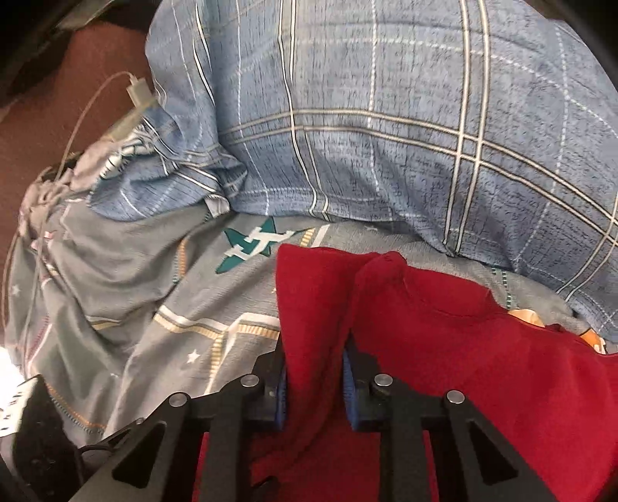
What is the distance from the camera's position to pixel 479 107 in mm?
105

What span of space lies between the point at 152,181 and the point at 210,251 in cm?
11.7

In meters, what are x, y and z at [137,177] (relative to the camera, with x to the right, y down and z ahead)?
(-0.200, -0.110, 0.207)

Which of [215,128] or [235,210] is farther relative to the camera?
[235,210]

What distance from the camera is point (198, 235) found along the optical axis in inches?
9.94

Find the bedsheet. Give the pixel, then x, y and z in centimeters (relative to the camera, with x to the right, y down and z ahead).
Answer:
(135, 301), at (-18.3, 3.0, 19.9)

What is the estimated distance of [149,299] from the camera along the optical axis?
20.7 centimetres

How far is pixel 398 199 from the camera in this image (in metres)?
0.19

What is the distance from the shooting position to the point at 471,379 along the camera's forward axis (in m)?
0.11

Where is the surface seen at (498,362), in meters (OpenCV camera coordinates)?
(0.125, 0.060, 0.115)

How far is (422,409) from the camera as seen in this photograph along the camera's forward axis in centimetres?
6.6

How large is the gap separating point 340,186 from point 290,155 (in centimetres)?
6.0

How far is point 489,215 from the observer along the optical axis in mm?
147

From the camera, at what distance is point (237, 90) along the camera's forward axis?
0.639 feet

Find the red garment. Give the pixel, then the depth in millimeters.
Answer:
[443, 347], 133 millimeters

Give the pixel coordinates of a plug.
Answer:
(135, 100)

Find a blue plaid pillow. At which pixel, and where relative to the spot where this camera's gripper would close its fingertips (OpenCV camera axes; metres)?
(386, 135), offset (0.058, -0.144, 0.029)

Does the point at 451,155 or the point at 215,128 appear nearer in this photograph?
the point at 451,155

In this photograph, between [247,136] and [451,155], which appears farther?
[247,136]

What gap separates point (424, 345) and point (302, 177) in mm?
191

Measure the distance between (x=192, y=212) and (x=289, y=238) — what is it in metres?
0.13
